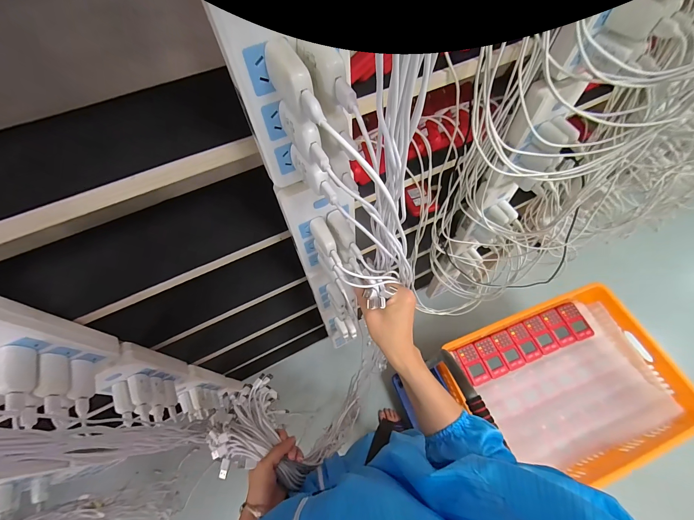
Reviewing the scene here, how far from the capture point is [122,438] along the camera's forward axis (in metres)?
0.400

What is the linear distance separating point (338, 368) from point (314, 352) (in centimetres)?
13.3

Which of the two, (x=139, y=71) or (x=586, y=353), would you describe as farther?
(x=586, y=353)

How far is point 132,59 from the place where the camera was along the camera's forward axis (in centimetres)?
34.1

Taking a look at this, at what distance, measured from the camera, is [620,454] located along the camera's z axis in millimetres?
846

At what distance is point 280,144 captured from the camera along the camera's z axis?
0.901ft

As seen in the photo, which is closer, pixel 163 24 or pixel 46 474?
pixel 163 24

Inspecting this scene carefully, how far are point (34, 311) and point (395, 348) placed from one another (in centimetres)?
42.2

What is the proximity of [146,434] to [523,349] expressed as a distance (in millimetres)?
1088

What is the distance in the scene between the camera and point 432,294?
105.5 cm

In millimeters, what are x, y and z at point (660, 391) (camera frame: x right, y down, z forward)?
(967, 405, 900)

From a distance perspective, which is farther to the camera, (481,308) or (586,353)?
(481,308)

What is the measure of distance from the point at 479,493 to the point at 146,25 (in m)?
0.570

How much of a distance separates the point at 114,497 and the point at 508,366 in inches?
48.95

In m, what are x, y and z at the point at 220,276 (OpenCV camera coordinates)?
(-0.262, 0.033, 0.603)

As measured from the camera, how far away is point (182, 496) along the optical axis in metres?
1.165

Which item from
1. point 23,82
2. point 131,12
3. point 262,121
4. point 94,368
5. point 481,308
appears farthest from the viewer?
point 481,308

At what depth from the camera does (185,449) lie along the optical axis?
1234 millimetres

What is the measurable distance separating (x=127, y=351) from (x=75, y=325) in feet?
0.321

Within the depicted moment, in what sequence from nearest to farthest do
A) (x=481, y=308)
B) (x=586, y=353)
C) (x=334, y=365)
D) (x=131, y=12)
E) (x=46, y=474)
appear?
(x=131, y=12) → (x=46, y=474) → (x=586, y=353) → (x=334, y=365) → (x=481, y=308)

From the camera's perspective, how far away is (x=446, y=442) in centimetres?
36.5

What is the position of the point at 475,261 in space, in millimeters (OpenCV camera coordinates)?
(353, 5, 802)

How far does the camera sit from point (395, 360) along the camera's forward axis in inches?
15.34
